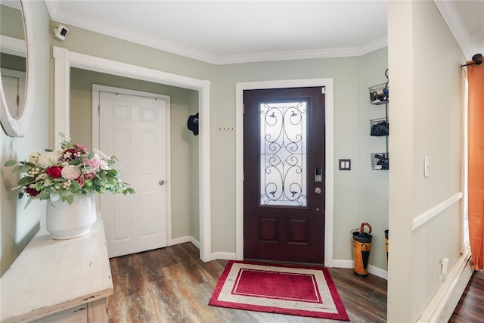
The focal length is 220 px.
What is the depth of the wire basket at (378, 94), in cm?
221.9
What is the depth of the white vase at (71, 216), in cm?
110.5
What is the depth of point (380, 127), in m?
2.205
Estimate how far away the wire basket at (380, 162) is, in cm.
221.9
